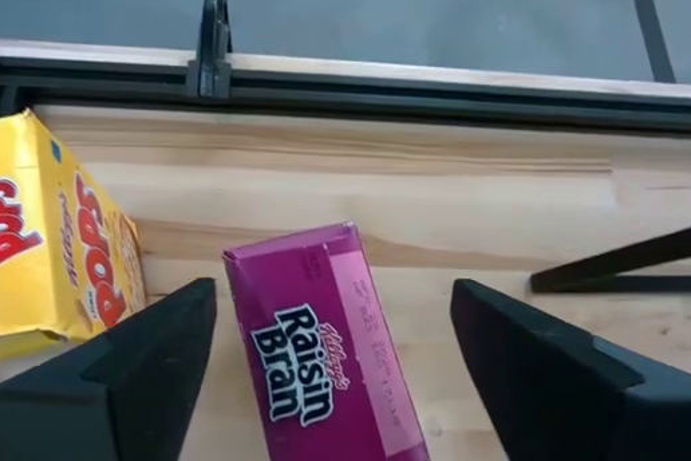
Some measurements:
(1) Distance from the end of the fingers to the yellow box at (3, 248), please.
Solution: 9.3 cm.
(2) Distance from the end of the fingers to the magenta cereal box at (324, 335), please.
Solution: 1.6 cm.
